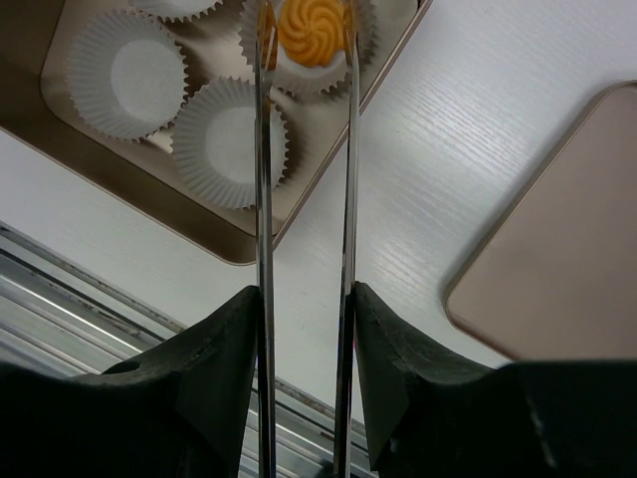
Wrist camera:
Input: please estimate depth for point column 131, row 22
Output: Estimated at 0.211 m.
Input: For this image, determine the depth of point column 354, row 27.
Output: Around 0.217 m.
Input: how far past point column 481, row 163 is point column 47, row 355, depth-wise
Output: By about 0.070 m.
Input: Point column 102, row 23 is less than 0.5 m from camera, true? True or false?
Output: True
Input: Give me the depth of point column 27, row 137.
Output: That's 0.208 m.
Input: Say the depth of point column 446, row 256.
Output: Roughly 0.270 m.
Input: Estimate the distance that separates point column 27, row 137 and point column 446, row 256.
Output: Best guess: 0.260 m.
